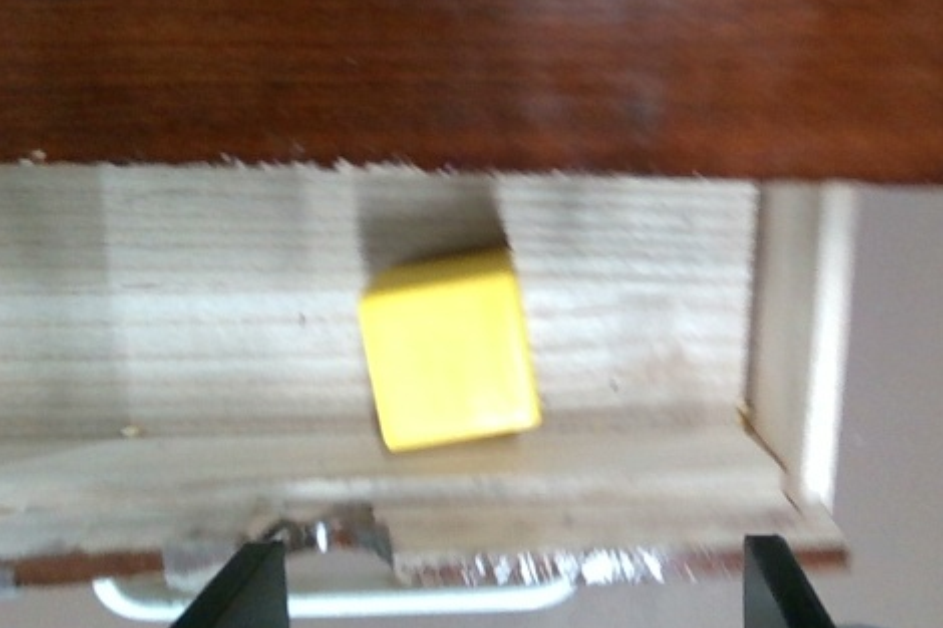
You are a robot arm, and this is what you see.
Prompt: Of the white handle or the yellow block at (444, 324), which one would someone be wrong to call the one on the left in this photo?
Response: the yellow block

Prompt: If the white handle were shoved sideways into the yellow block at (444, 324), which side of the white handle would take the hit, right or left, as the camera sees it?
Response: right

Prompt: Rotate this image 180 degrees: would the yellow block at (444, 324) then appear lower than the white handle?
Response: yes

